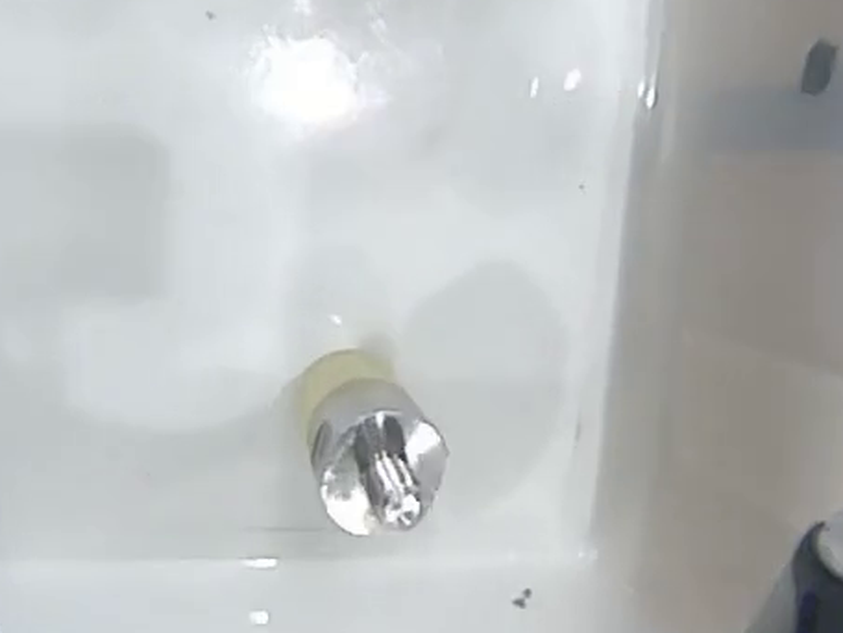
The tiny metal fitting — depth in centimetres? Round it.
17

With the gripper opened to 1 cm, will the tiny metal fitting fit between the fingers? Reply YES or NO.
NO

